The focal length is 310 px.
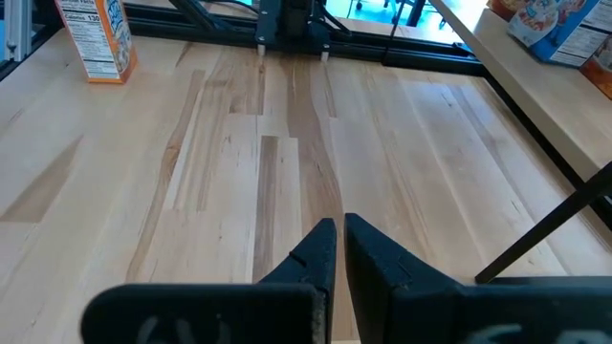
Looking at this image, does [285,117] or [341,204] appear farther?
[285,117]

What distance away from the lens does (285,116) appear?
1.357 ft

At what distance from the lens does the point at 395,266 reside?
0.219 ft

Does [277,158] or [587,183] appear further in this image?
[277,158]

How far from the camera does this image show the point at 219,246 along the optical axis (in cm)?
27.5

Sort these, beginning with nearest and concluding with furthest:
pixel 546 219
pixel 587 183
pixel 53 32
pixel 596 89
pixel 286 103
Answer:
pixel 587 183
pixel 546 219
pixel 596 89
pixel 286 103
pixel 53 32

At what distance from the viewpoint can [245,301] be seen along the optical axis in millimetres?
35

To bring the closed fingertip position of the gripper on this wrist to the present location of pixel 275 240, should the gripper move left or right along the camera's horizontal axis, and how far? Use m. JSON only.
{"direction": "left", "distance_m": 0.044}

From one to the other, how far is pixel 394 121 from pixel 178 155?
288 mm

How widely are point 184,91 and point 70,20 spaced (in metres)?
0.136

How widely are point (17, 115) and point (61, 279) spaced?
0.745 feet

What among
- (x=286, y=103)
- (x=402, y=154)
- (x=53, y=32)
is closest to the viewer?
(x=402, y=154)

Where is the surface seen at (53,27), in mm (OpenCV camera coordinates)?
(-401, -223, 475)

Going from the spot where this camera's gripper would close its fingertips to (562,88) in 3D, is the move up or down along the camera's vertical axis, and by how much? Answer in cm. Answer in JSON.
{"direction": "up", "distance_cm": 8.7}

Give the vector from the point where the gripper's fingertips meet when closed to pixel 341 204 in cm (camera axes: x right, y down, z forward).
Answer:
(2.1, 1.6, 21.9)

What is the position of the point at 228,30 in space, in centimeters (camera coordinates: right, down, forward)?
(-13.8, -23.2, 50.7)

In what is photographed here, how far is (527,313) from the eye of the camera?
35 millimetres

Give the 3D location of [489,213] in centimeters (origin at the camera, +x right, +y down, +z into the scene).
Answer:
(20.1, 4.8, 35.0)

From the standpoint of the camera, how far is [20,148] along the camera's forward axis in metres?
0.312

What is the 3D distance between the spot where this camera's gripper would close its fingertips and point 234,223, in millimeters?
204

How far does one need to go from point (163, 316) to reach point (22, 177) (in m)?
0.362

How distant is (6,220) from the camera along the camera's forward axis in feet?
0.852

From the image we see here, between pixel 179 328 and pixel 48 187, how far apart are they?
1.119 feet

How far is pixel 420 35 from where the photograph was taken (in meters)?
0.621

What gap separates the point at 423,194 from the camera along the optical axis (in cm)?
35.4

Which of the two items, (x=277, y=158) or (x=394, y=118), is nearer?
(x=277, y=158)

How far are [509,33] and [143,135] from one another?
0.415 m
